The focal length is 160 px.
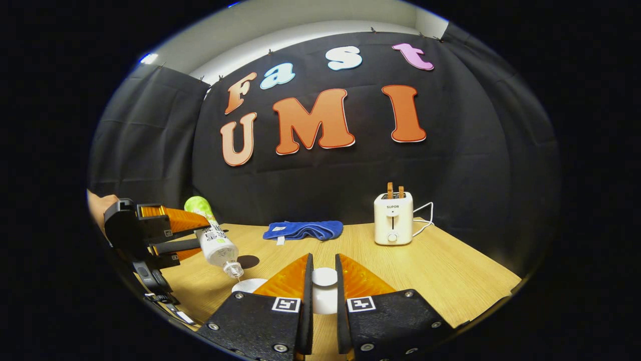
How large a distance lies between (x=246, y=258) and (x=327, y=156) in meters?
0.534

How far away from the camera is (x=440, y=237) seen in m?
0.370

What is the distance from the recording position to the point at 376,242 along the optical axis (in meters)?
0.464

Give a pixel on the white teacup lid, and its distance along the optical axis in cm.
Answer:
(324,277), 10.7 cm

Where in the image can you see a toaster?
(394, 218)

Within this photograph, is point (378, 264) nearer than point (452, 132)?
Yes

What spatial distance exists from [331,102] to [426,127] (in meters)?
0.421

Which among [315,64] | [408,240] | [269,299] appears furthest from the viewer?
[315,64]

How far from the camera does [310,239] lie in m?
0.574

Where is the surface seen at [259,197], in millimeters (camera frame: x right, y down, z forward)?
(-319, 74, 776)

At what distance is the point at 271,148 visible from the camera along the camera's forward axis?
0.731 meters

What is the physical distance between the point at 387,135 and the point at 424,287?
1.901ft

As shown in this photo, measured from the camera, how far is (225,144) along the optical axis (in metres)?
0.807

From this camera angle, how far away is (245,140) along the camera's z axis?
76.1 centimetres

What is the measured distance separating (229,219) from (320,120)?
0.811 meters

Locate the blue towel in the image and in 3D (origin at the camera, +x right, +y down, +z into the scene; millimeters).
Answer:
(303, 230), at (-72, 199, 596)

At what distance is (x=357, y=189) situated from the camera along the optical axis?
0.644 metres

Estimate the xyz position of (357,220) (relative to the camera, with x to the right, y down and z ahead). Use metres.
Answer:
(0.155, 0.174, 0.672)

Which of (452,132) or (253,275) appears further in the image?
(452,132)

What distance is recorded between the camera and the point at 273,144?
0.727 m
